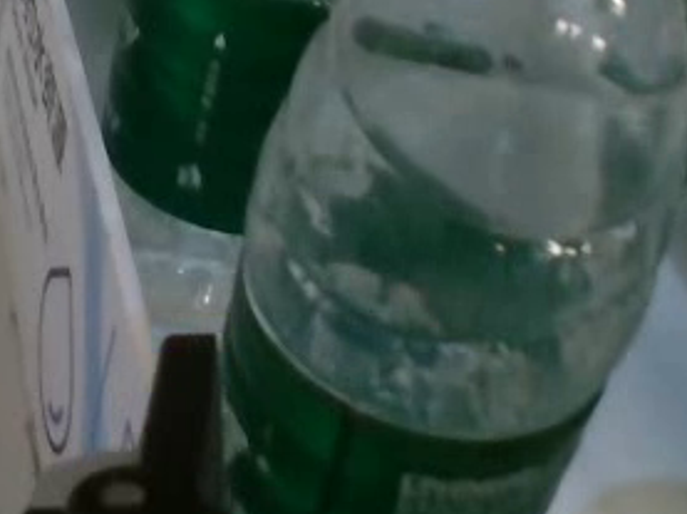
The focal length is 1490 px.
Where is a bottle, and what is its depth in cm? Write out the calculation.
Location: (465, 189)
Edges: (300, 67), (679, 193)
Size in the image = √((679 - 300)² + (193 - 67)²) = 399 px
Real size ≈ 5.4 cm
Depth = focal length · real size / size in the image = 1490 · 5.4 / 399 = 20.2 cm
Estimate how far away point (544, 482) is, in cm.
22.6
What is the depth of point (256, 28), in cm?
29.3
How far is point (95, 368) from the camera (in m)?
0.26
